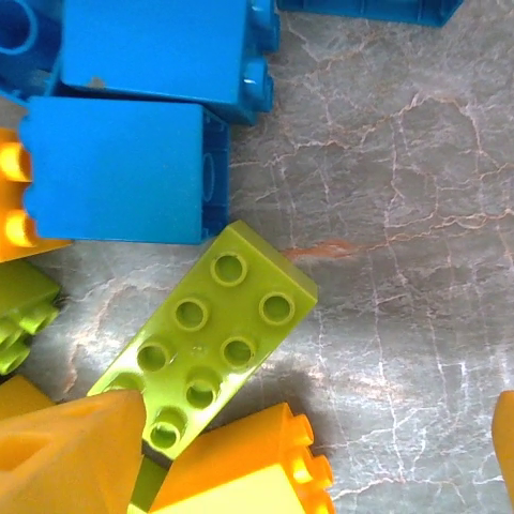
Operator: Imagine a barrier running down the right edge of the frame. Which would be nearer to it sideways, the blue brick seen at (127, 170) or the square block seen at (16, 32)?
A: the square block B: the blue brick
Robot: B
Operator: From the camera's view, which side of the green brick seen at (244, 297) should you push, left or right, to slide it toward the square block seen at (16, 32)?
A: left B: right
Robot: B
Operator: If the arm is centered on the green brick seen at (244, 297) and needs to be centered on the blue brick seen at (127, 170), does it move left or right in the camera view?
A: left B: right
Robot: A
